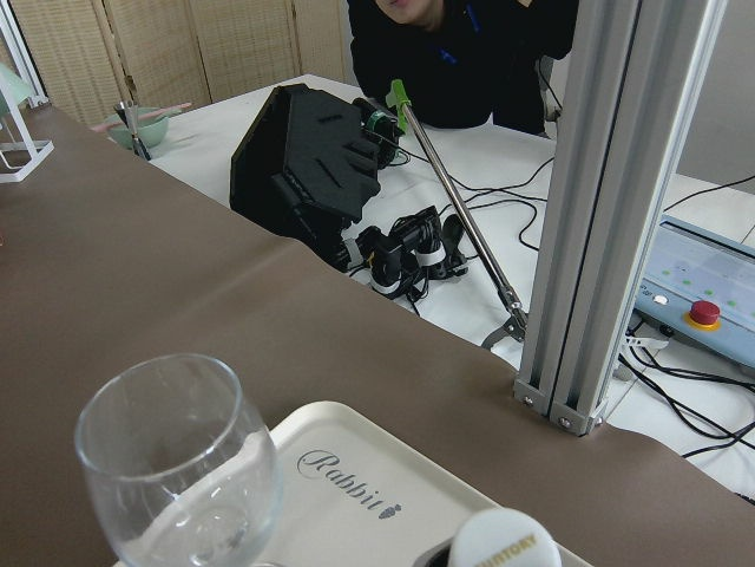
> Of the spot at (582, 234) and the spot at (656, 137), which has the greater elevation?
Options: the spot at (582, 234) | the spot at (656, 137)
the spot at (656, 137)
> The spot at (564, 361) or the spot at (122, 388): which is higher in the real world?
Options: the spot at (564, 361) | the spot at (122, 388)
the spot at (122, 388)
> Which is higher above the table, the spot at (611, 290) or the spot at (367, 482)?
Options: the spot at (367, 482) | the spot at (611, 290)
the spot at (611, 290)
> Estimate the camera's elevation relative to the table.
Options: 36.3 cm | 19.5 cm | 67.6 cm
36.3 cm
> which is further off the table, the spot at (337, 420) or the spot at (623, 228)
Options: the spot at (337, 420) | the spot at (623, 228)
the spot at (623, 228)
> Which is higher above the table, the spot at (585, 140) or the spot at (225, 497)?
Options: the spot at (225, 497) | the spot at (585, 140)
the spot at (585, 140)
